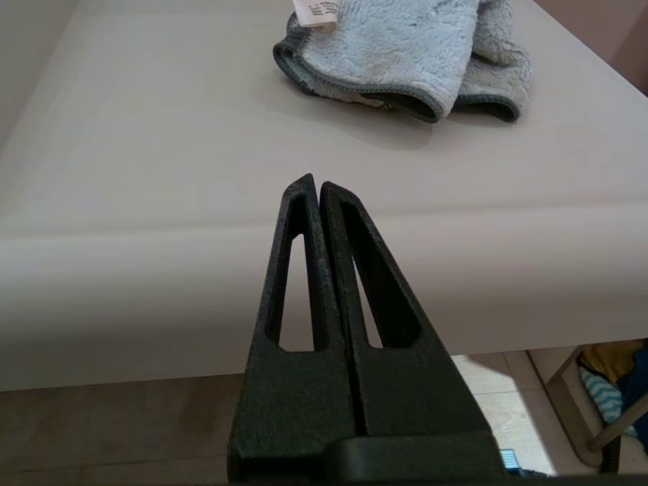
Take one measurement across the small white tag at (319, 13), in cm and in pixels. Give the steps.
True size ≈ 2.4 cm
Endpoints: (294, 13), (337, 13)
Size in pixels = 337 - 294 = 43 px
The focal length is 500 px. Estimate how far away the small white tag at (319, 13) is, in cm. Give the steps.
Depth = focal length * true size / size in pixels = 500 * 2.4 / 43 = 27.9 cm
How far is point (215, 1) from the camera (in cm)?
39.8
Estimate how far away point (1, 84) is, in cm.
26.1
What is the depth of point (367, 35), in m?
0.278
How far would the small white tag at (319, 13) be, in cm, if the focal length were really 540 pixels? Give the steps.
Depth = focal length * true size / size in pixels = 540 * 2.4 / 43 = 30.1 cm
